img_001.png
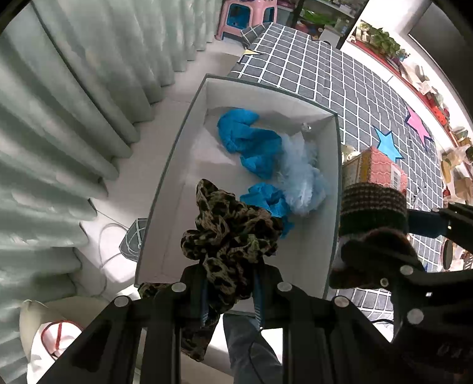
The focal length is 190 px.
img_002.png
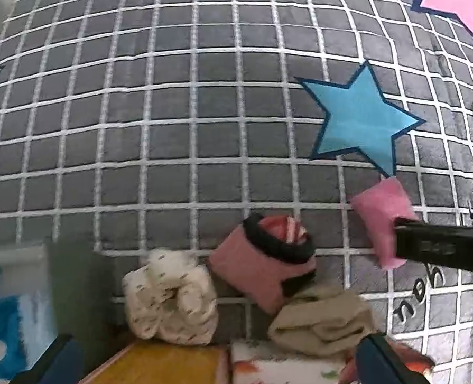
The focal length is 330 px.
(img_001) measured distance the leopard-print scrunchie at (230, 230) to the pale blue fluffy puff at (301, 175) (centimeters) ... 16.8
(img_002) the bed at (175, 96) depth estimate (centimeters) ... 28.4
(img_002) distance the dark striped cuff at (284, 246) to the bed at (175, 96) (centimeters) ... 16.6
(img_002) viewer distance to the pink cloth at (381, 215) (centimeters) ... 24.0
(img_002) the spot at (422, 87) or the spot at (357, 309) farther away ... spot at (422, 87)
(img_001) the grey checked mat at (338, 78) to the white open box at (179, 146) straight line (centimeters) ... 47.4
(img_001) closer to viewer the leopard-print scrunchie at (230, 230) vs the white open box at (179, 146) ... leopard-print scrunchie
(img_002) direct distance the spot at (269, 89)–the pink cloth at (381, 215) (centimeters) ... 14.7
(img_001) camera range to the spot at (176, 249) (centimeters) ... 25.2
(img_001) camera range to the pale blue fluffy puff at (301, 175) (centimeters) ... 23.5
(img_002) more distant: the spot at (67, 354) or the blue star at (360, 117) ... blue star at (360, 117)
